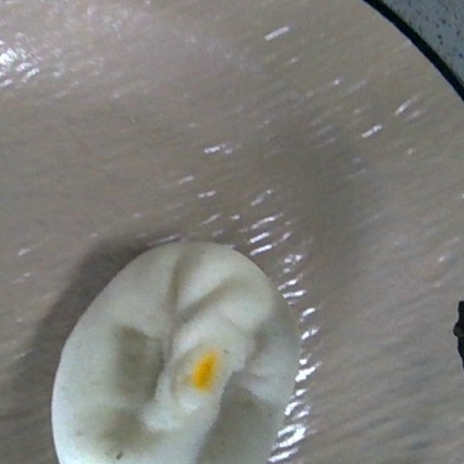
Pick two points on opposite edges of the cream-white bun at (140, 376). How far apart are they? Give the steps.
Physical size ≈ 4.7 cm
Edge pixels: (65, 348), (276, 427)
Size in pixels = √((276 − 65)² + (427 − 348)²) = 225 px
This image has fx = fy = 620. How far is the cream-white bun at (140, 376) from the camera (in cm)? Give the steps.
Depth = focal length × physical size ÷ size in pixels = 620 × 4.7 ÷ 225 = 13.0 cm
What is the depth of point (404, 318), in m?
0.142
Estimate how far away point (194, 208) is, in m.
0.155
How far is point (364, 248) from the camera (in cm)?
14.9
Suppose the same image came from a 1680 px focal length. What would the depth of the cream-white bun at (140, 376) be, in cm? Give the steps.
Depth = focal length × physical size ÷ size in pixels = 1680 × 4.7 ÷ 225 = 35.1 cm
